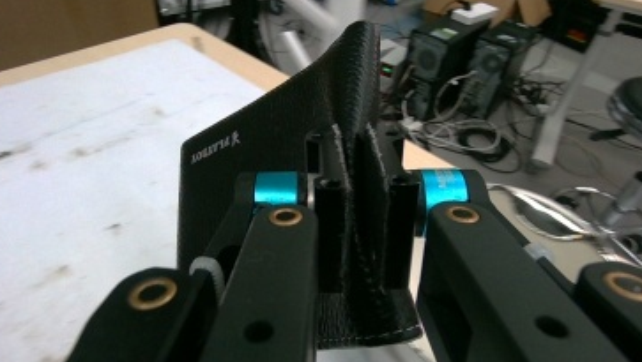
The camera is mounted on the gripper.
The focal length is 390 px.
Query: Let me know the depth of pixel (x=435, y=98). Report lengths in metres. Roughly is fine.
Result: 1.53 metres.
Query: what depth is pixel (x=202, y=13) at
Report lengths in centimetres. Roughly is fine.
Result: 185 centimetres.
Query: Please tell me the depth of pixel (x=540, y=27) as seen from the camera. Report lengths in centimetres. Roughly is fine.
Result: 239 centimetres.
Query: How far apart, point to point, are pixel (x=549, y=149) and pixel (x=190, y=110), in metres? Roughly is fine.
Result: 1.40 metres.
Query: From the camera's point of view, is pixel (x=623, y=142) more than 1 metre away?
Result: Yes.
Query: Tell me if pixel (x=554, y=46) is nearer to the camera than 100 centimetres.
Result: No.
